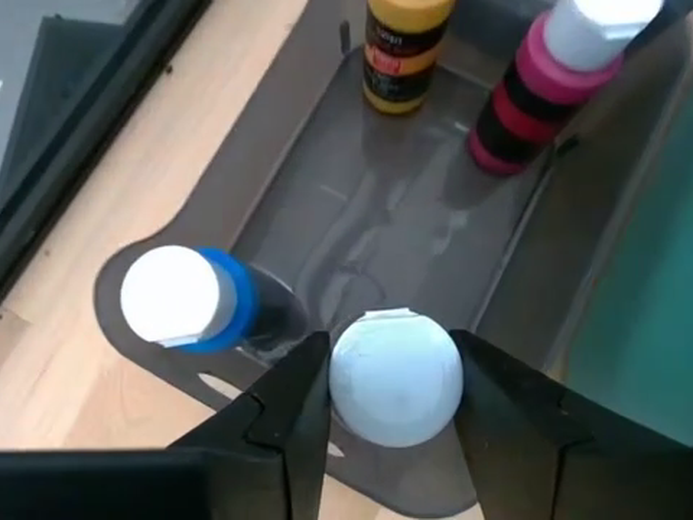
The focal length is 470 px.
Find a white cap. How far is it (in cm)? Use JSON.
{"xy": [186, 299], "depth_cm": 12.3}
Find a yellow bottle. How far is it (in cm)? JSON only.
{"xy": [403, 51], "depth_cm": 18.8}
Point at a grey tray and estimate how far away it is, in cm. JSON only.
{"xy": [338, 217], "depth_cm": 23.1}
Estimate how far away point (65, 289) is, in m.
0.227
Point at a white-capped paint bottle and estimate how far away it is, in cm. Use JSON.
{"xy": [396, 379], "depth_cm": 8.9}
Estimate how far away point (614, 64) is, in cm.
15.5
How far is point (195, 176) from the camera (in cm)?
23.6
